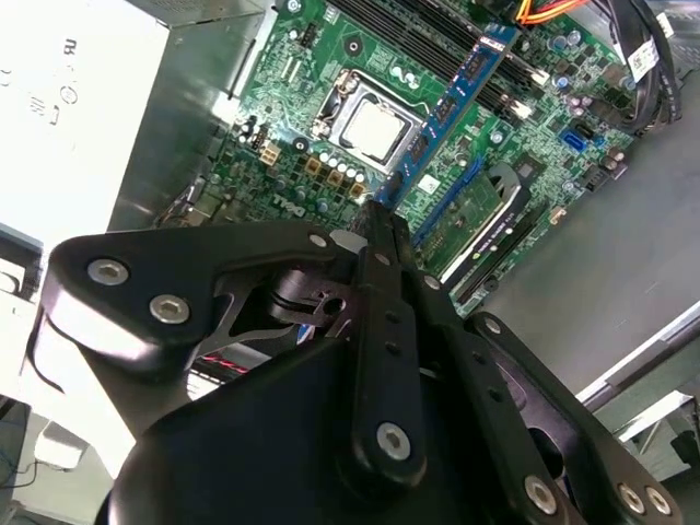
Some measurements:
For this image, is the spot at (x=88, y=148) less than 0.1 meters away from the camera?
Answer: nope
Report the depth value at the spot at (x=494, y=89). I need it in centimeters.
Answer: 27.8 centimeters
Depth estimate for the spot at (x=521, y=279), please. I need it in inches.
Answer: 13.3 inches
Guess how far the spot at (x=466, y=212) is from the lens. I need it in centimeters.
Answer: 28.2 centimeters
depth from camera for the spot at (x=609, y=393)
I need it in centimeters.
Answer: 20.6 centimeters
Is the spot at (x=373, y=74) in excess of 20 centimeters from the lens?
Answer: yep
